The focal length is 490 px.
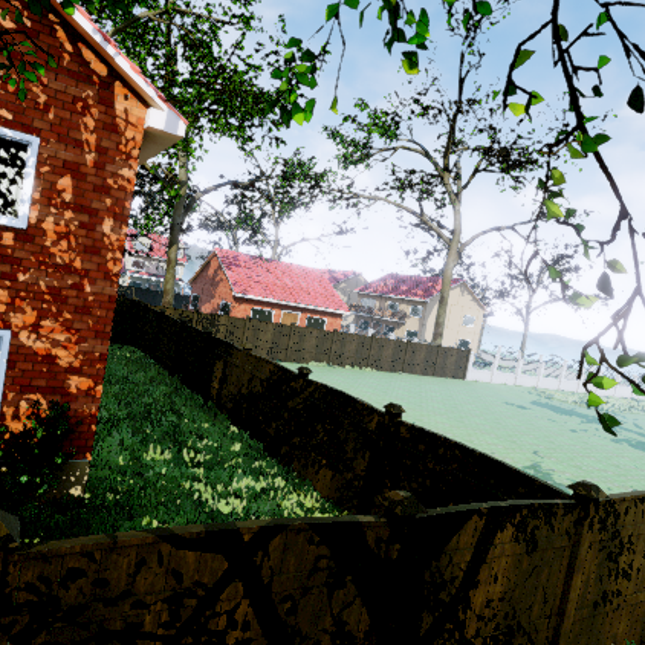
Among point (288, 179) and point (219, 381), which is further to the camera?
point (288, 179)

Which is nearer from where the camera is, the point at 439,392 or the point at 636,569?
the point at 636,569

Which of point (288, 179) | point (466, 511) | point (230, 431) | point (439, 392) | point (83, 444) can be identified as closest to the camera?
point (466, 511)

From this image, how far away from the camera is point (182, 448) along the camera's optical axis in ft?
37.8

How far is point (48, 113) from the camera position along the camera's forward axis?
23.1 ft

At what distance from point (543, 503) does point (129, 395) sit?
41.2ft

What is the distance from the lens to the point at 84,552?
3035mm

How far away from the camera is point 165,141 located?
8381 mm

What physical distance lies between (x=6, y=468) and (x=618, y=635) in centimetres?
902

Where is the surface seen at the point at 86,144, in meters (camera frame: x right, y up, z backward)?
(-3.78, 2.84, -7.41)

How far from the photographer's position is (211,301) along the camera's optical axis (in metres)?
39.4

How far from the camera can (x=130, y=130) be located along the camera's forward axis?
7.76 m

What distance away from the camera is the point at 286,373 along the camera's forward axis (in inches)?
482

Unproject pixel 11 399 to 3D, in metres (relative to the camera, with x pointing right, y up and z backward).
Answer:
(-4.95, -1.23, -7.28)

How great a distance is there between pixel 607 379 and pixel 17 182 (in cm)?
794

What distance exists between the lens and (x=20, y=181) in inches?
279

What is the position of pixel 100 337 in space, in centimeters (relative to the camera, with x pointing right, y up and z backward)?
(-378, -25, -792)

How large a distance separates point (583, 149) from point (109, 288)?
7337 mm

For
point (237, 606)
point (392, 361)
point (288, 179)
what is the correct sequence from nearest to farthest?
point (237, 606) → point (392, 361) → point (288, 179)

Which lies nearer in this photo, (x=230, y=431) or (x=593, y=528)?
(x=593, y=528)

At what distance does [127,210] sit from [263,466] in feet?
22.3

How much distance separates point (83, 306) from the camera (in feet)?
25.3

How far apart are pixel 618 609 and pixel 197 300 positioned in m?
38.6
